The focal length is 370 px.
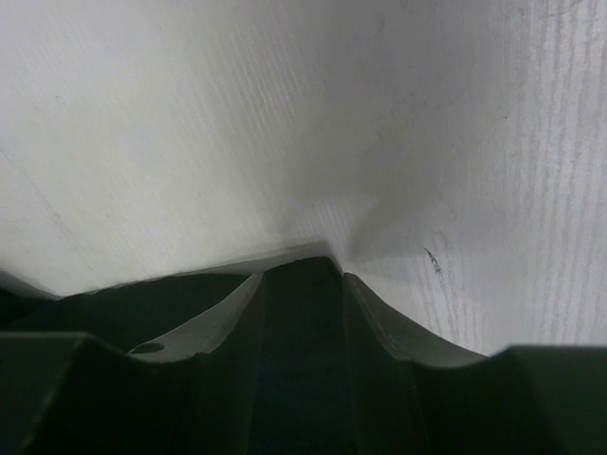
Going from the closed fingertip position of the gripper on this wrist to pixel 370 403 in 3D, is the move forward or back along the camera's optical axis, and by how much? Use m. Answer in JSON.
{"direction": "back", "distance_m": 0.065}

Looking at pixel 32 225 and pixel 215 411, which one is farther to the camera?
pixel 32 225

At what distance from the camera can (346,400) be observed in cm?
23.1

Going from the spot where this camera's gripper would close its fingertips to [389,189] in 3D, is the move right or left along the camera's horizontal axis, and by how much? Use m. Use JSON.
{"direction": "right", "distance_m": 0.033}

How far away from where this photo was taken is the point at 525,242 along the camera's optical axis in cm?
13.2

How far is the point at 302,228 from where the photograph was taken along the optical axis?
167 millimetres

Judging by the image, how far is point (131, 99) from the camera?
0.15m

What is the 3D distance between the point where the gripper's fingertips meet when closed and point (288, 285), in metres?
0.04

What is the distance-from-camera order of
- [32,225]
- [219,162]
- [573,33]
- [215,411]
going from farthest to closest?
[32,225], [219,162], [573,33], [215,411]

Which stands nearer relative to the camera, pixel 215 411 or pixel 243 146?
pixel 215 411

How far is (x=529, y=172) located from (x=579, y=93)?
2.5 cm

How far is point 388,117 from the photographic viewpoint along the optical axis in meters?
0.12

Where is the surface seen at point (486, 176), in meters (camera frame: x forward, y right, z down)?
(0.122, 0.060, -0.019)

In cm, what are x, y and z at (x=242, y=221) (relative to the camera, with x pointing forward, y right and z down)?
(17.8, -3.0, -0.5)

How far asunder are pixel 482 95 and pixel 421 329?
7.0 cm

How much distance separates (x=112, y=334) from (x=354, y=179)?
0.26m

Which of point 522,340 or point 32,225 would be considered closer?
point 522,340

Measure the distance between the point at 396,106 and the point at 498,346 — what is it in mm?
120

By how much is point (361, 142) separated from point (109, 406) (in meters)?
0.11

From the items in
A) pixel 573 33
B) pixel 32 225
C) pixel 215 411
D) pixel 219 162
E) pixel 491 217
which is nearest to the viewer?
pixel 215 411

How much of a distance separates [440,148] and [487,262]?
0.171 ft

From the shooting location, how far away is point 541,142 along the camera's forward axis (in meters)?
0.11

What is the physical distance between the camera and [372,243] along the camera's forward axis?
15.8 centimetres

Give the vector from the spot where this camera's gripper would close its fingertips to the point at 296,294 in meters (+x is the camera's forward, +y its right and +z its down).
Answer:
(0.036, -0.003, 0.013)

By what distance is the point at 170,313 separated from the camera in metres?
0.25

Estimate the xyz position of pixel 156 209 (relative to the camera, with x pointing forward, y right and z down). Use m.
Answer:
(0.194, -0.078, -0.012)

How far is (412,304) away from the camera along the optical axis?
0.562 ft
